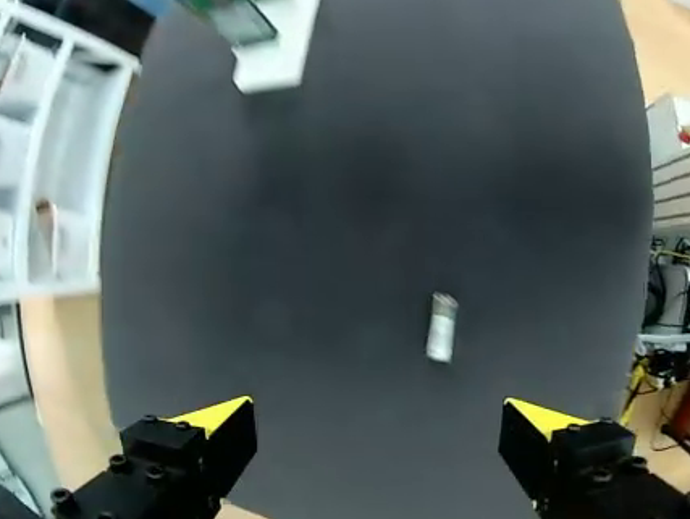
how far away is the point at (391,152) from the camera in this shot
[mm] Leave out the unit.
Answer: 297
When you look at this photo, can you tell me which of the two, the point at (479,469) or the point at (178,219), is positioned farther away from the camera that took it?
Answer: point at (178,219)
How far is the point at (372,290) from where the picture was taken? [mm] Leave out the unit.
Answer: 297
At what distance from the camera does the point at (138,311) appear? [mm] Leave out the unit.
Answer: 384
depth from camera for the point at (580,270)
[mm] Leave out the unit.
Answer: 243
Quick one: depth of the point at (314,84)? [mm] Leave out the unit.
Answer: 323
